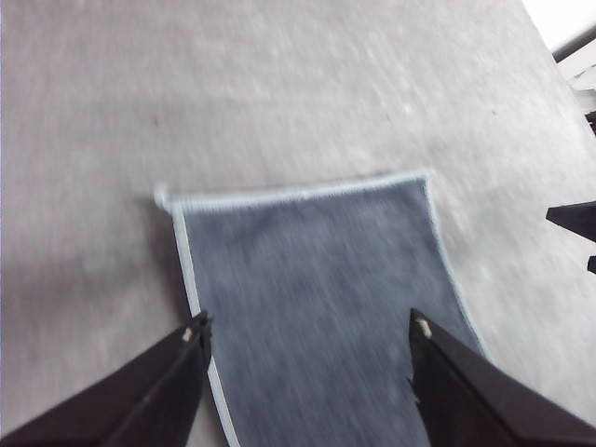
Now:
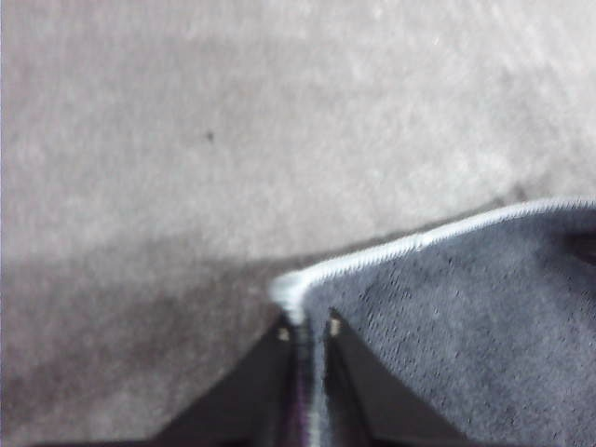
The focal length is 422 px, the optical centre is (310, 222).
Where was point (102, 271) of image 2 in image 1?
[91, 189]
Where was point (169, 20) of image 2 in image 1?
[130, 54]
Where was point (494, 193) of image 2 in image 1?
[358, 172]
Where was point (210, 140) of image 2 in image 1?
[156, 124]
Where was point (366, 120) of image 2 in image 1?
[263, 120]
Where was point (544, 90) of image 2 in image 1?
[407, 109]
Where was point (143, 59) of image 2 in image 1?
[114, 76]
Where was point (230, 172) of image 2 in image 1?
[168, 143]
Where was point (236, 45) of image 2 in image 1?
[173, 70]
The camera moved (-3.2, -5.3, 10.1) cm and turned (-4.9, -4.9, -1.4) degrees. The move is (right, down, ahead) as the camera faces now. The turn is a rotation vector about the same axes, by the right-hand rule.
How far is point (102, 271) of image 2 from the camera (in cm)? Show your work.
Match in image 1: (91, 189)
Lens distortion: small
Corrected for the turn = (91, 189) rotated by (4.9, 4.9, 1.4) degrees = (134, 150)
Disparity in y = 150 - 271 = -121 px
Pixels from centre = 150 - 222 = -72 px
Depth = (focal length × move down - pixels from centre × move ahead) / disparity = (422 × (-5.3) - (-72) × 10.1) / (-121) = (-2236.6 - (-727.2)) / (-121) = -1509.4 / (-121) = 12.5 cm
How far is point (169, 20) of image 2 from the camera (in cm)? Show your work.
Match in image 1: (130, 54)
Lens distortion: small
Corrected for the turn = (130, 54) rotated by (4.9, 4.9, 1.4) degrees = (170, 13)
Disparity in y = 13 - 20 = -7 px, too small to triangulate
Depth by eye ≈ 15.9 cm
